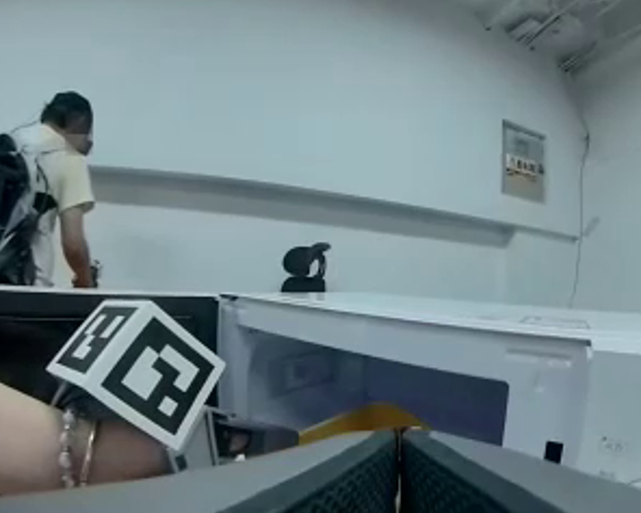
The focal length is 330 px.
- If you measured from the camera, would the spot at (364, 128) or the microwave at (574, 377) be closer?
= microwave at (574, 377)
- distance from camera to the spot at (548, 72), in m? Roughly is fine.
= 2.1
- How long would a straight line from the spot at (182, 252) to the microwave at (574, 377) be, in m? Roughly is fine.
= 1.8
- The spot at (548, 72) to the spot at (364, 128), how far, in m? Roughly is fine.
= 1.8
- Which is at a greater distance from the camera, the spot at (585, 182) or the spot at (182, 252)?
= spot at (585, 182)
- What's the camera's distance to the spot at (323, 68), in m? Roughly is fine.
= 1.7
